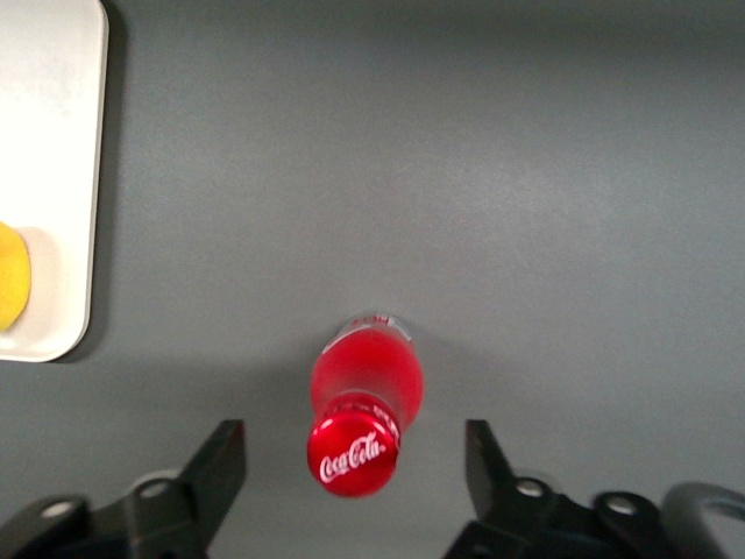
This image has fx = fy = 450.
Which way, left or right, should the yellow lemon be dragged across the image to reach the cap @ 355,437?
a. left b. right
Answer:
b.
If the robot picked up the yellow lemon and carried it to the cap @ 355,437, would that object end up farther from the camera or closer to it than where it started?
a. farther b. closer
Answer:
b.
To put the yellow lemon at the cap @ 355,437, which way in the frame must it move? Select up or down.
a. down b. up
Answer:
a.
